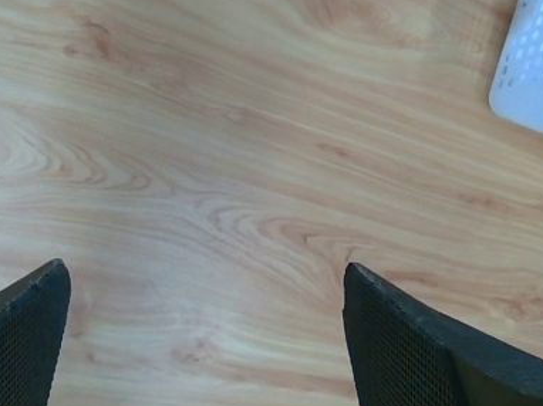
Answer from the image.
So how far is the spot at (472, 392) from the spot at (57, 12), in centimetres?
about 32.7 cm
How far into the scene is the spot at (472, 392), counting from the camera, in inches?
about 3.1 in
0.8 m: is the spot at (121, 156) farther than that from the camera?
no
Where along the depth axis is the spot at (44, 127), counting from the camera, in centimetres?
about 33.4 cm
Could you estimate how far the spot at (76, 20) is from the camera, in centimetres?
about 33.2 cm
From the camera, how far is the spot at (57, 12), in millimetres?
about 327 mm
